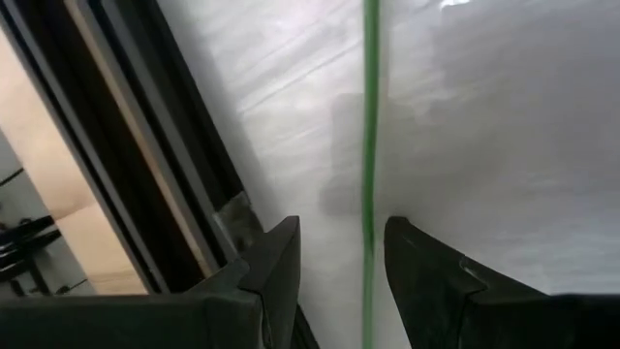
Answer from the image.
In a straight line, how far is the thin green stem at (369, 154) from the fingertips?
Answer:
approx. 2.9 centimetres
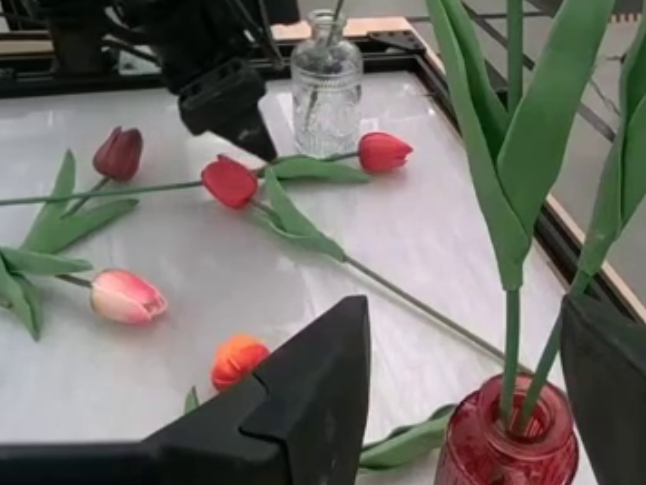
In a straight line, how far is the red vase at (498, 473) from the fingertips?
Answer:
approx. 11.9 centimetres
